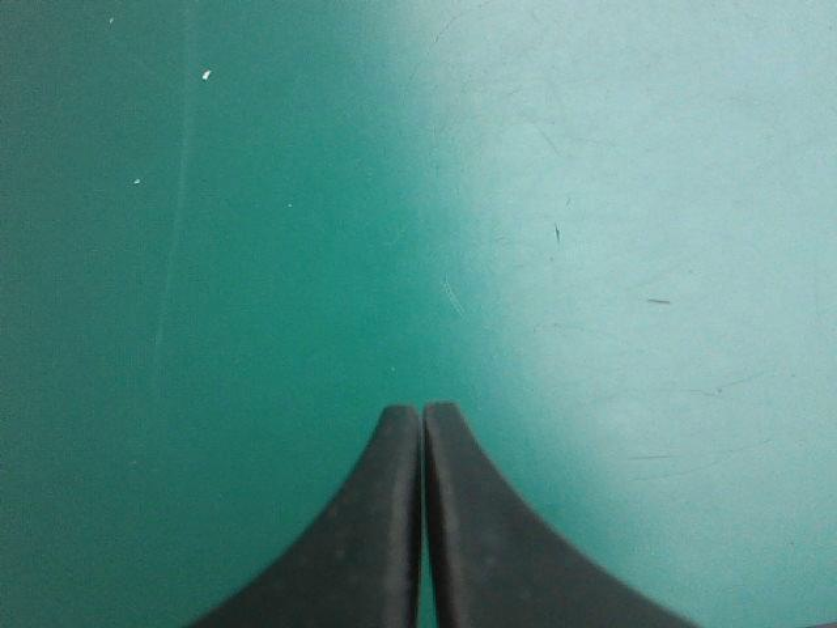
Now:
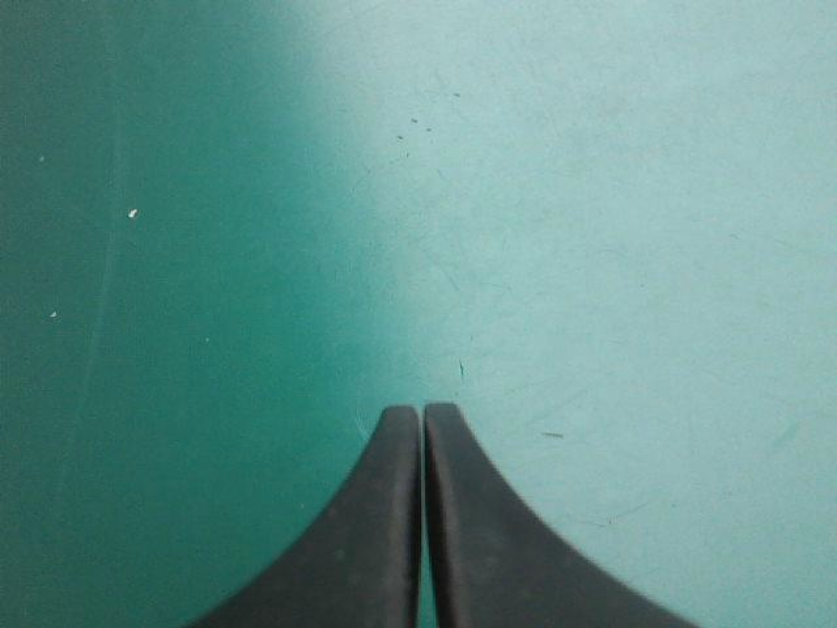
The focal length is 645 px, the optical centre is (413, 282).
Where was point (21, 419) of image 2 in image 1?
[114, 283]
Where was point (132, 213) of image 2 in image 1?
[206, 75]
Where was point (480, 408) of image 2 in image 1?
[578, 274]
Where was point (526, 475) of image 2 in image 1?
[627, 343]
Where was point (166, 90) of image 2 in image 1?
out of view
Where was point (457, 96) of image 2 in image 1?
out of view
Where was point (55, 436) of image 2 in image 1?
[148, 299]
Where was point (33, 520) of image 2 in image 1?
[133, 378]
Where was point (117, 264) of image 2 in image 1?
[194, 129]
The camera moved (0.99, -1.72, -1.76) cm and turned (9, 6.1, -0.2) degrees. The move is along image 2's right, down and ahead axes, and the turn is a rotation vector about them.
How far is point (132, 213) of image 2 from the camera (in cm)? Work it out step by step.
Match in image 1: (206, 75)
Lens distortion: small
Without the rotation = (206, 75) rotated by (-9, -6.1, 0.2) degrees = (137, 176)
Parallax in y = 176 - 213 = -37 px
Pixels from centre = 176 - 282 = -106 px
Depth = (focal length * move down - pixels from centre * move ahead) / parallax = (645 * (-1.72) - (-106) * (-1.76)) / (-37) = (-1109.4 - 186.56) / (-37) = -1295.96 / (-37) = 35.0 cm
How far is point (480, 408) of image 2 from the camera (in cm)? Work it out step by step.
Match in image 1: (578, 274)
Lens distortion: small
Without the rotation = (578, 274) rotated by (-9, -6.1, 0.2) degrees = (508, 376)
Parallax in y = 376 - 408 = -32 px
Pixels from centre = 376 - 282 = 94 px
Depth = (focal length * move down - pixels from centre * move ahead) / parallax = (645 * (-1.72) - 94 * (-1.76)) / (-32) = (-1109.4 - (-165.44)) / (-32) = -943.96 / (-32) = 29.5 cm
